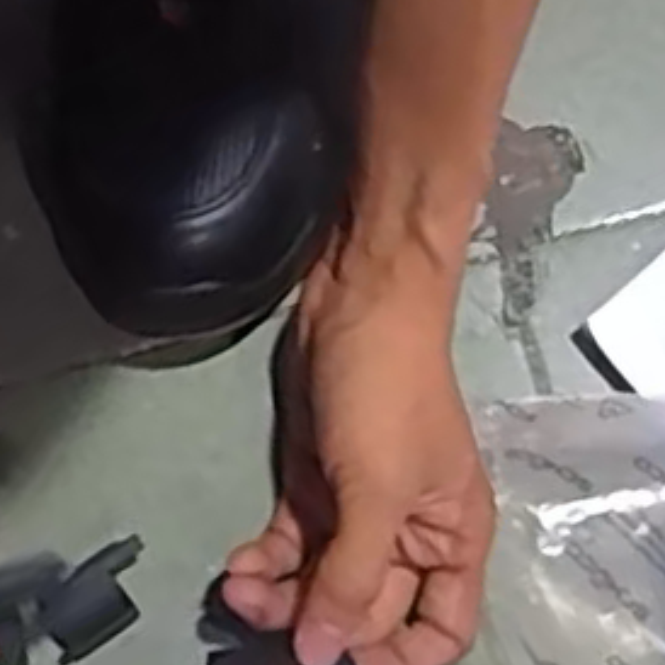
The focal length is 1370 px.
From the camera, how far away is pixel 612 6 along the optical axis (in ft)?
1.709

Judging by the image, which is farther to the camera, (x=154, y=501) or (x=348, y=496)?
(x=154, y=501)

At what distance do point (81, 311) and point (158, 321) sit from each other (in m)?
0.054

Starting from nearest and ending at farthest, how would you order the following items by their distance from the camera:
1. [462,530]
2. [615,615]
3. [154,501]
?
[615,615] → [462,530] → [154,501]

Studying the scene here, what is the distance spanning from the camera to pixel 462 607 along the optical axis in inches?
17.40

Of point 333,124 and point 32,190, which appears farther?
point 32,190

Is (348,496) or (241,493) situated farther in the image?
(241,493)

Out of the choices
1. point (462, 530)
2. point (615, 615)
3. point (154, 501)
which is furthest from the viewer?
point (154, 501)

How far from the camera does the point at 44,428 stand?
0.491 m

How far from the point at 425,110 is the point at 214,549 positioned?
17.0cm

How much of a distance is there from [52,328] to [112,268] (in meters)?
0.053

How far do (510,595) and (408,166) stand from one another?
0.495 feet

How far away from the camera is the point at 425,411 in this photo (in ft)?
1.378

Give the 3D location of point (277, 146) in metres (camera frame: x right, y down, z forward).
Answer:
(-0.018, -0.061, 0.452)

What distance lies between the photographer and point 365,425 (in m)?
0.414

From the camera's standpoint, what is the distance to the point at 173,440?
0.485m

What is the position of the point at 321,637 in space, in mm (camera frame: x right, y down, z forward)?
(-3, 92, 419)

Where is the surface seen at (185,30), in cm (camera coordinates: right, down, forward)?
(-4.6, -9.5, 43.8)

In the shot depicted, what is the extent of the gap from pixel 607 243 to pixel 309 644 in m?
0.183

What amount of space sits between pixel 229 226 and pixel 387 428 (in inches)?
3.47

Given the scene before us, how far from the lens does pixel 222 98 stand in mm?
443

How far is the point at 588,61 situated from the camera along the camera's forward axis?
20.29 inches

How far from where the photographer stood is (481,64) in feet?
1.281
